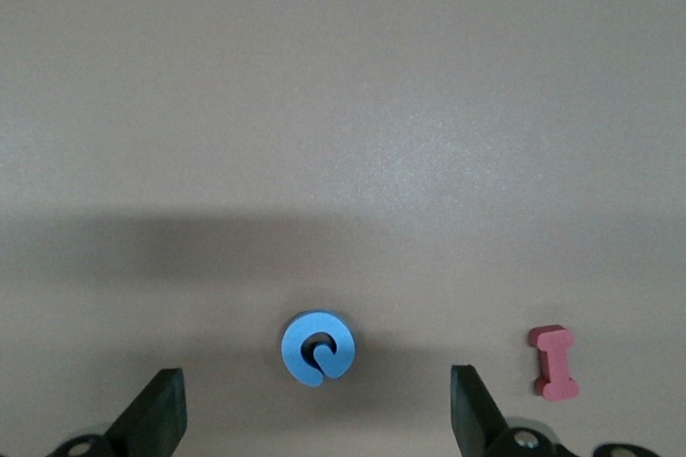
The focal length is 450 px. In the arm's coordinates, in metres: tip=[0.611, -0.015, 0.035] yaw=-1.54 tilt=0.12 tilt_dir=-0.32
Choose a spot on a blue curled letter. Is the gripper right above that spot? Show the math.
Blue curled letter: pixel (319, 348)
Where the gripper would land: (319, 347)
Offset right in the picture: about 0.000 m
Offset up in the picture: about 0.000 m
Picture right, in the arm's axes = (cos(yaw), sin(yaw)) = (cos(-1.54), sin(-1.54)) = (0.031, -1.000)
Picture up, in the arm's axes = (-sin(yaw), cos(yaw)) = (1.000, 0.031)
Move = offset right * picture right + offset up * picture up = 0.000 * (0.031, -1.000) + 0.000 * (1.000, 0.031) = (0.000, 0.000) m
New position = tip + move = (0.611, -0.015) + (0.000, 0.000) = (0.611, -0.015) m
Length of the move = sqrt(0.000^2 + 0.000^2) = 0.000 m
Lined up (within 0.02 m)? 0.000 < 0.02, so yes
